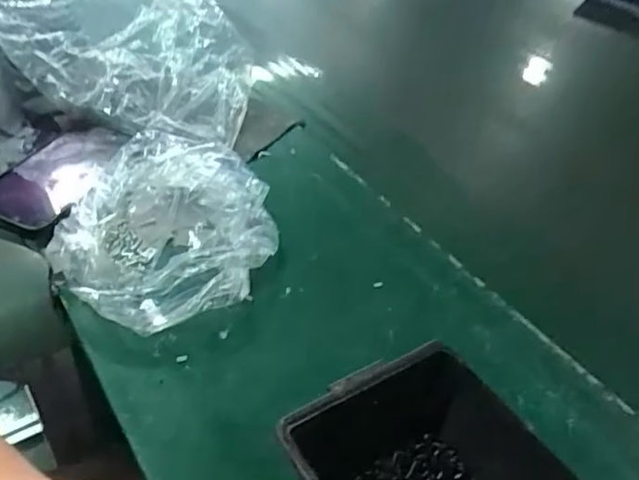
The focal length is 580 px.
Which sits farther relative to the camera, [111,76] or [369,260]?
[111,76]

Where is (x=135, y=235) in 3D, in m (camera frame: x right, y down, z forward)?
(-0.144, -0.003, 0.442)

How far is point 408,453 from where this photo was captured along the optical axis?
13.08 inches

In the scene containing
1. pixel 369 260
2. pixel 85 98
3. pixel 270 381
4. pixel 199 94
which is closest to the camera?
pixel 270 381

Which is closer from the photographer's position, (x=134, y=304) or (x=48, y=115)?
(x=134, y=304)

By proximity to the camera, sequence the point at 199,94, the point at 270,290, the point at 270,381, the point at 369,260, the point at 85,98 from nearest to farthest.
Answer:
the point at 270,381, the point at 270,290, the point at 369,260, the point at 85,98, the point at 199,94

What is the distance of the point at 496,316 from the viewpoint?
1.431 feet

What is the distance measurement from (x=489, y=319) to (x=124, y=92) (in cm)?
39.1

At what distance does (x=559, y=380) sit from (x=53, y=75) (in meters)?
0.499

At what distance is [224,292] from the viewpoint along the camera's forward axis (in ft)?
1.332

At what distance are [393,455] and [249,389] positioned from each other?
0.098 m

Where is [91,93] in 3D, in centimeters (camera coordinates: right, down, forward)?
(-21.6, -13.8, 53.4)

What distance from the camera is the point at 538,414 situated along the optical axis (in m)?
0.381

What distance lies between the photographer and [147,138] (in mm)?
468

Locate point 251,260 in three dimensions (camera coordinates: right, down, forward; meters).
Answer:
(-0.051, 0.015, 0.426)

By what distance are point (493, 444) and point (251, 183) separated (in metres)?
0.253

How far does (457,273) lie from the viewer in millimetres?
464

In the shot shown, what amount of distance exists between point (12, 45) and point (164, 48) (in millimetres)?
153

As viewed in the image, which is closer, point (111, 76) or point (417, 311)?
point (417, 311)

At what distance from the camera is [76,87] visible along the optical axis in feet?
1.781

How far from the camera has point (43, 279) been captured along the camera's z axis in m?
0.405

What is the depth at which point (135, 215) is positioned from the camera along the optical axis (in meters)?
0.443

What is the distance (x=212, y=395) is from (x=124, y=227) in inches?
6.28
